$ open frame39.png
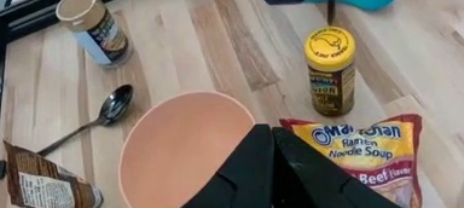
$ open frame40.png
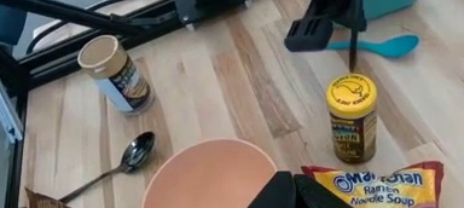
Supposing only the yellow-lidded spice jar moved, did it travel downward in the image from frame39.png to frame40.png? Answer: Yes
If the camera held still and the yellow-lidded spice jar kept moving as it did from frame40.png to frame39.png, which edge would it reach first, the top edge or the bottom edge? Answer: The top edge
